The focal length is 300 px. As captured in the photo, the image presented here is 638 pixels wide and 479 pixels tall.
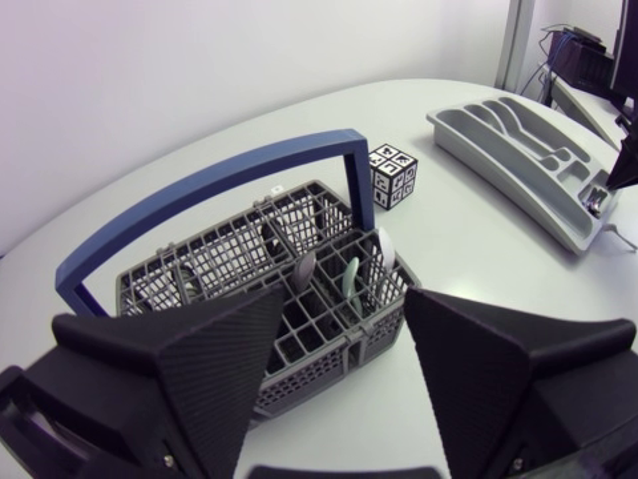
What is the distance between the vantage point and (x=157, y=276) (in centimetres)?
22.9

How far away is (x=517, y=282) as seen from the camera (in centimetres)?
31.9

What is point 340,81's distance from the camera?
70.6 cm

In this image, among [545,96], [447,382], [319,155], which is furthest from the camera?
[545,96]

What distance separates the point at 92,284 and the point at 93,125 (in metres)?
0.32

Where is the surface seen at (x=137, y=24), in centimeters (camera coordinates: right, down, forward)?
(-34.5, -37.8, 37.0)

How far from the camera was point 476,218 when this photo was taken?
1.289 ft

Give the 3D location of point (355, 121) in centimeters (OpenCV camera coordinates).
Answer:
(7.3, -24.2, 58.5)

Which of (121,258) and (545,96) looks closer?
(121,258)

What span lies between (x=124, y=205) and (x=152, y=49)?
299 mm

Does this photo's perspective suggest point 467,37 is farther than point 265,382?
Yes

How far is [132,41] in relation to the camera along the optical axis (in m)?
0.39

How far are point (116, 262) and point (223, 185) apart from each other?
373 millimetres

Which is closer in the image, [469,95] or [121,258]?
[121,258]

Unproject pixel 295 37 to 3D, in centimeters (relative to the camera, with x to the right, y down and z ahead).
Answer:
(-6.1, -44.4, 56.2)

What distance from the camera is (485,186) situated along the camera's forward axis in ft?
1.42

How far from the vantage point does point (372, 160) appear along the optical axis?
397mm

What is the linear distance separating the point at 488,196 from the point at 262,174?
1.313ft

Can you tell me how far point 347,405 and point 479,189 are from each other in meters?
0.38

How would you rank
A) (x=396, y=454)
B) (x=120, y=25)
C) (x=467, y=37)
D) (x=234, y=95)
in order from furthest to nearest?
(x=467, y=37) > (x=234, y=95) > (x=120, y=25) > (x=396, y=454)

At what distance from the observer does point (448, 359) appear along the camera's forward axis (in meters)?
0.07

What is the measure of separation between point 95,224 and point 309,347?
0.50 m

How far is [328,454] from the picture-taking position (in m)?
0.23
